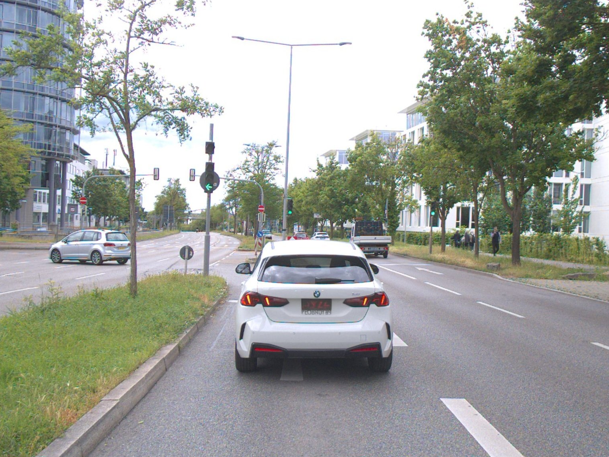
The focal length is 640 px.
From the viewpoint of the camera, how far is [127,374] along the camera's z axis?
629cm

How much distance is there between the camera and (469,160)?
29.5 meters

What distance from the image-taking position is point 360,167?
59.6 m

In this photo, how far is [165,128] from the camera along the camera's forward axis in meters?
11.6

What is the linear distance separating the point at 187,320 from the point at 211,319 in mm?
1823

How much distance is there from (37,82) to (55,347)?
6.52 metres

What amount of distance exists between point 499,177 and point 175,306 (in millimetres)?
22045

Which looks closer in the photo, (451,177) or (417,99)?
(417,99)

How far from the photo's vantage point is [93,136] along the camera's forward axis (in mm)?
13487

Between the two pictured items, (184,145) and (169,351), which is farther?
(184,145)

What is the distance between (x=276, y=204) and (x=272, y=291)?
5731 cm

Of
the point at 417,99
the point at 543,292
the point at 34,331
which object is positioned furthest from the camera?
the point at 417,99

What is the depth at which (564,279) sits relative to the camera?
2228cm

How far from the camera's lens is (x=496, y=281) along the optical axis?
22.3 m

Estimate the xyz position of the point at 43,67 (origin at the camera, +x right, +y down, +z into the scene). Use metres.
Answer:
(-4.84, -2.84, 12.02)

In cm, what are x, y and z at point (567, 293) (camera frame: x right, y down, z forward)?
(726, 169, 1769)

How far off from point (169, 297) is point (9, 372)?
20.3 feet

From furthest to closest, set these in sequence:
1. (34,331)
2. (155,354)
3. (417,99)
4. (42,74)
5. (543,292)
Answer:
(417,99) → (543,292) → (42,74) → (34,331) → (155,354)

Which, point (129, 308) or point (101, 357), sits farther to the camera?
point (129, 308)

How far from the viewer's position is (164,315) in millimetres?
9561

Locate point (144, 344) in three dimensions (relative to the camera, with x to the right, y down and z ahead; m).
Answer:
(-1.86, 1.29, 7.53)

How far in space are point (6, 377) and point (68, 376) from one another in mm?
511

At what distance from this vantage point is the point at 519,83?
16732 millimetres
